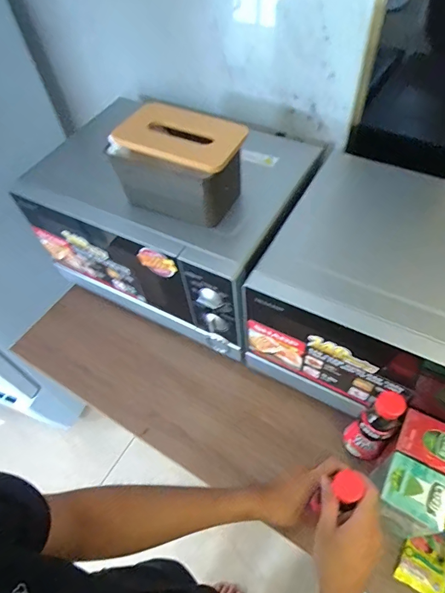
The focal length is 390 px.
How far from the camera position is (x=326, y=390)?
25.98 inches

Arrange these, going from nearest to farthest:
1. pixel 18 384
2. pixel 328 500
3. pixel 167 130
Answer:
pixel 328 500
pixel 167 130
pixel 18 384

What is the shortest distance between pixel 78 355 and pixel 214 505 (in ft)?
1.42

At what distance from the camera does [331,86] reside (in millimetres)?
648

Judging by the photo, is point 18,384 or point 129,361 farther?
point 18,384

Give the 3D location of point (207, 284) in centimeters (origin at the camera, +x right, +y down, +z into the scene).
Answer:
(-2.2, -1.8, 58.9)

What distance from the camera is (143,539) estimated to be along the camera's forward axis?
17.54 inches

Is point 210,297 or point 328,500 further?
point 210,297

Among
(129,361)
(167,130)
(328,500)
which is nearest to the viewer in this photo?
(328,500)

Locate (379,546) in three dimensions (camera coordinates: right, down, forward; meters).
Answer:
(0.177, 0.281, 0.427)

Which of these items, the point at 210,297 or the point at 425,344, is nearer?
the point at 425,344

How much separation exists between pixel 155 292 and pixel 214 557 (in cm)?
97.6

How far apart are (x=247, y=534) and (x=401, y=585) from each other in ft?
2.56

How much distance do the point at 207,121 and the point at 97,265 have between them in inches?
13.08

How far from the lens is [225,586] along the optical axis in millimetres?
1110

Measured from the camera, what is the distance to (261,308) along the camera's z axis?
21.93 inches

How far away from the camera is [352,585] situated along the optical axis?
1.344ft

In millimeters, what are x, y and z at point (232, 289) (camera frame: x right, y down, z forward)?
(14, -10, 559)

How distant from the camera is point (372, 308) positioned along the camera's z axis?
51.6 centimetres

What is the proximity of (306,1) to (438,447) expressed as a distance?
653 mm

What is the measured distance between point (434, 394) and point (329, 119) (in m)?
0.49

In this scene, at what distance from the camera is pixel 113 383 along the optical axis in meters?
0.79

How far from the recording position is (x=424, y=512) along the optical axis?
48.0 centimetres
